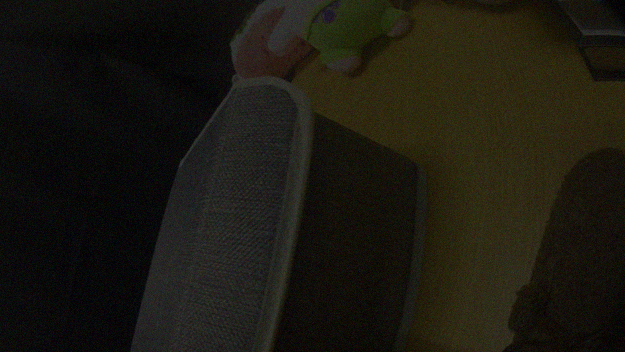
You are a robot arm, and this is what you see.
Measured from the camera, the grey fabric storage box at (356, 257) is 168 millimetres away.
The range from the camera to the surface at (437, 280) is 192 millimetres.
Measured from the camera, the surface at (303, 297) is 140 millimetres away.
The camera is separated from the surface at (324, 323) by 146 millimetres.
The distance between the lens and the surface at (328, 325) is 148 millimetres.
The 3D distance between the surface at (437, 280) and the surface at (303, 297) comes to 106 millimetres.
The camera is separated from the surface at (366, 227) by 178 millimetres.
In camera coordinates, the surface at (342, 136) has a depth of 180 millimetres.
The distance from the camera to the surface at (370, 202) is 184 millimetres.
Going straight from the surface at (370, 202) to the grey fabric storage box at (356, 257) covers 38 millimetres.
